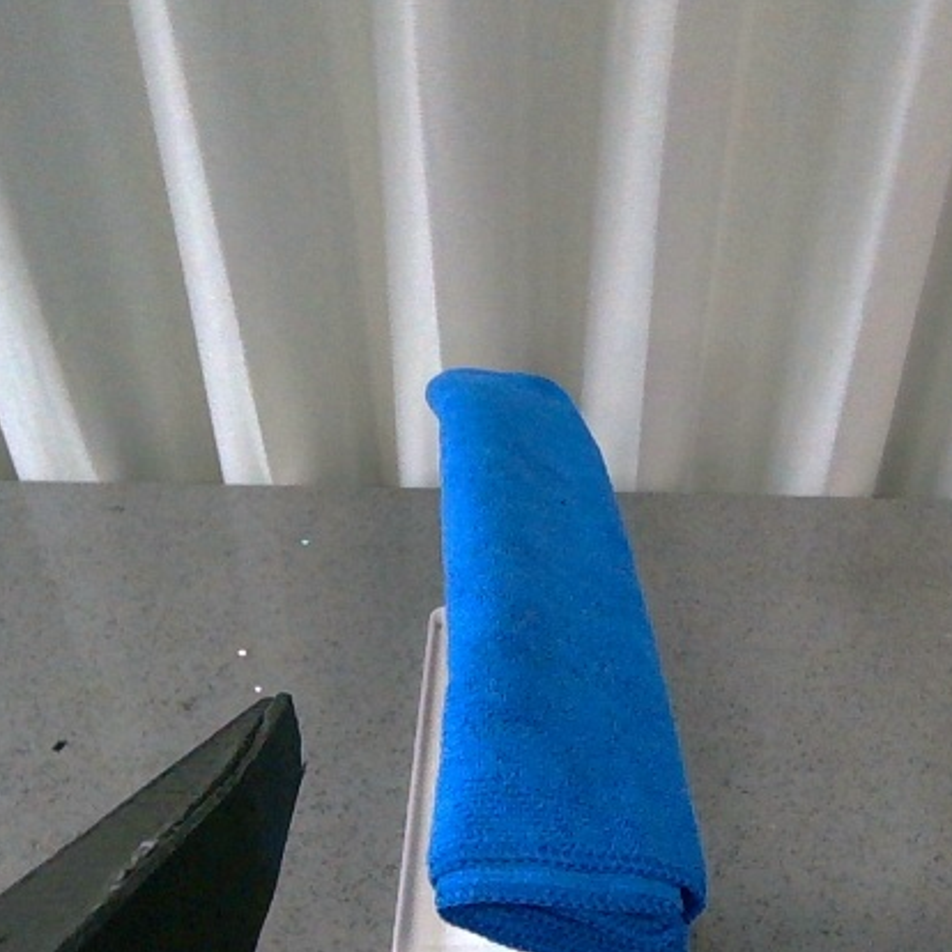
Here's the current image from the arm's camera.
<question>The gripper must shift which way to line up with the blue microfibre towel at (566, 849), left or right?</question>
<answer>left</answer>
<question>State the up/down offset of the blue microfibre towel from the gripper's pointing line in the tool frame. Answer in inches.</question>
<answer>5.9 in down</answer>
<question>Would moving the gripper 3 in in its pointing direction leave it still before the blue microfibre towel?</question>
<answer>yes</answer>
